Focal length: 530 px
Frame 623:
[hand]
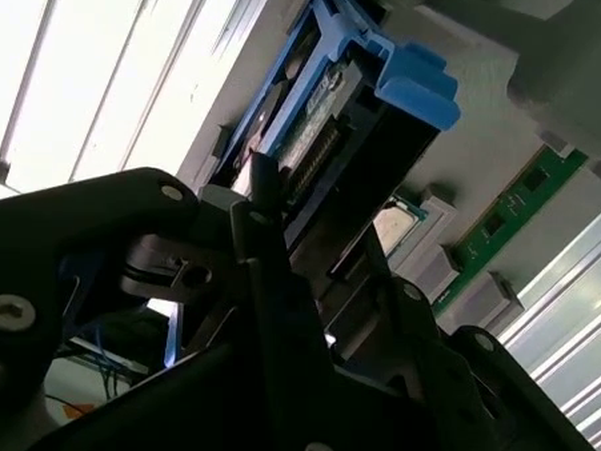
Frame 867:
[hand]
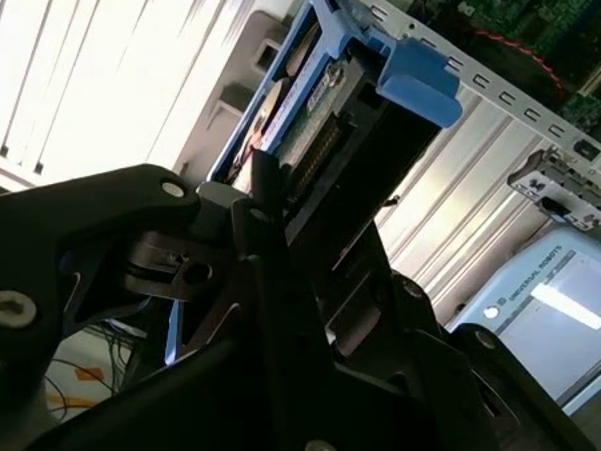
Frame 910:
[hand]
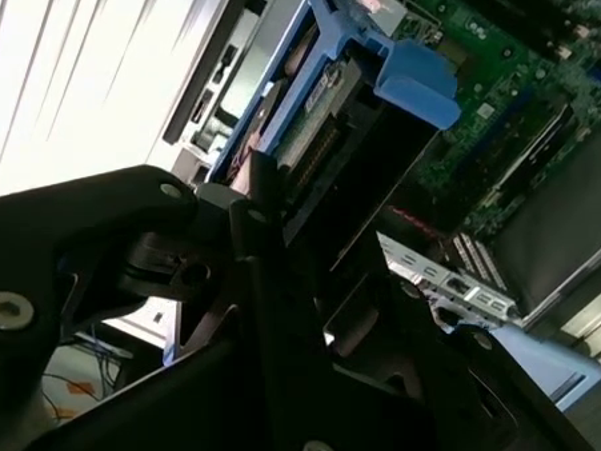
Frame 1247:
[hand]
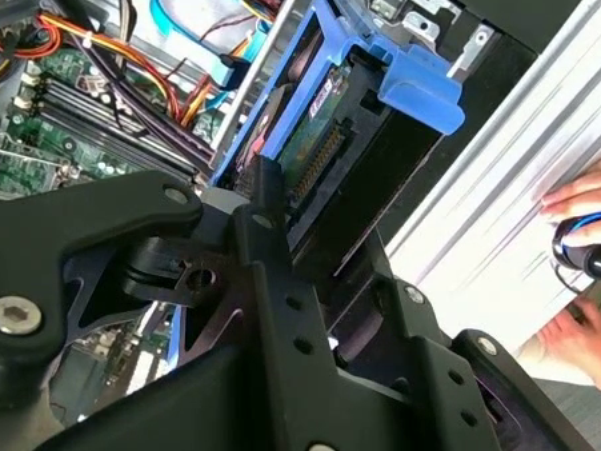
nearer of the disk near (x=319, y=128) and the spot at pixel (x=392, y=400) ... The spot at pixel (x=392, y=400)
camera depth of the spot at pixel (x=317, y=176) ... 5.3 inches
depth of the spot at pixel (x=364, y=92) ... 5.1 inches
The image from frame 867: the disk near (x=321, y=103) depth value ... 5.7 inches
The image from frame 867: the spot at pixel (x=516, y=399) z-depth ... 4.3 inches
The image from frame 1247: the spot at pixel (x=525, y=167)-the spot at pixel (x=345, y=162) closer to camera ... The spot at pixel (x=345, y=162)
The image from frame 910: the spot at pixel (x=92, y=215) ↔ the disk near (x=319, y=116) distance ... 2.8 inches
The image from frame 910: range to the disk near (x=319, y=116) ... 5.6 inches
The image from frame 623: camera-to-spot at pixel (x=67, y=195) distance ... 3.7 inches
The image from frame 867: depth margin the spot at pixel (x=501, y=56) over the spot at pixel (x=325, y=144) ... 9.0 inches
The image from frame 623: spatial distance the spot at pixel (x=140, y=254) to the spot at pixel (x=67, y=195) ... 0.7 inches
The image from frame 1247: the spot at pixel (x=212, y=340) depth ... 3.9 inches
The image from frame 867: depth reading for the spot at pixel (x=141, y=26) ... 19.4 inches
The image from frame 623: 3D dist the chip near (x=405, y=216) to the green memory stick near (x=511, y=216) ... 2.1 inches
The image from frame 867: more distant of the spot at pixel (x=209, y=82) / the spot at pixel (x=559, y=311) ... The spot at pixel (x=559, y=311)
